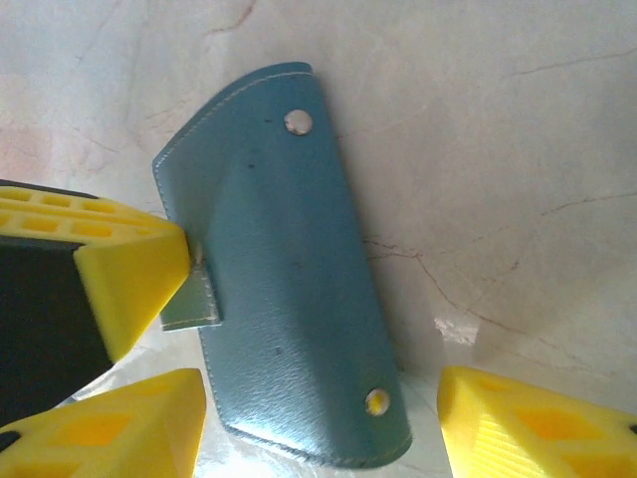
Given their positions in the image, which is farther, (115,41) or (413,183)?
(115,41)

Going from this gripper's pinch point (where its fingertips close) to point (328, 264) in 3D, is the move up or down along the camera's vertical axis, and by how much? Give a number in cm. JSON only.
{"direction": "up", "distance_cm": 2.9}

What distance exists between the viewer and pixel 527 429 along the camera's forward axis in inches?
2.47

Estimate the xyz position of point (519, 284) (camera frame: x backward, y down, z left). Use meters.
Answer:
(-0.088, 0.010, -0.046)

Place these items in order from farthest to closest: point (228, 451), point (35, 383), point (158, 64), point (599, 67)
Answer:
point (228, 451) > point (158, 64) > point (35, 383) > point (599, 67)

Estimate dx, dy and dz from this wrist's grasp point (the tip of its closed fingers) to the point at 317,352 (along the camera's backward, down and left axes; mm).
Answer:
(-9, -6, 1)

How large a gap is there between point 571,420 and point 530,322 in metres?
0.025

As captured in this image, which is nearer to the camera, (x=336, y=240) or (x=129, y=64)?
(x=336, y=240)

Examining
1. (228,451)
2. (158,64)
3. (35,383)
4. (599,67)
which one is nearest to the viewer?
(599,67)

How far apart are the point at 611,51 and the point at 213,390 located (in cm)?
14.6

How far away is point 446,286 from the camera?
0.325 ft

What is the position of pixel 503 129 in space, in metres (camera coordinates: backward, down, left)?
(-0.082, -0.023, -0.040)

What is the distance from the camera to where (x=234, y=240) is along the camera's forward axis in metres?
0.114

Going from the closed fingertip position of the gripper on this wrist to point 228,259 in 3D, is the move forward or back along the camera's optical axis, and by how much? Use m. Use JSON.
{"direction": "forward", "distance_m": 0.025}

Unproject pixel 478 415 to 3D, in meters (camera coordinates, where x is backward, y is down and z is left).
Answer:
(-0.071, 0.032, -0.030)

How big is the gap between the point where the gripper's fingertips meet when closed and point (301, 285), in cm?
2.6

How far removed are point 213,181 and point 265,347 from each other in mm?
51

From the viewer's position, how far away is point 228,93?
10.5cm

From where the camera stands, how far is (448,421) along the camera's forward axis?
0.285 feet

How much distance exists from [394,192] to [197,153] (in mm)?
61

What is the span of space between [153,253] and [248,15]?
0.078m

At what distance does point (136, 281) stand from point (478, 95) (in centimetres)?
9.8

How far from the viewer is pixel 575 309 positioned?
82mm

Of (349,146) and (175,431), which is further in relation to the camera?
(349,146)

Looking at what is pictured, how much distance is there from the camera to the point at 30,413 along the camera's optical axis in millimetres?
100

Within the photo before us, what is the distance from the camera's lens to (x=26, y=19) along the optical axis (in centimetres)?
22.7

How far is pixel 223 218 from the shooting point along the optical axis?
0.379ft
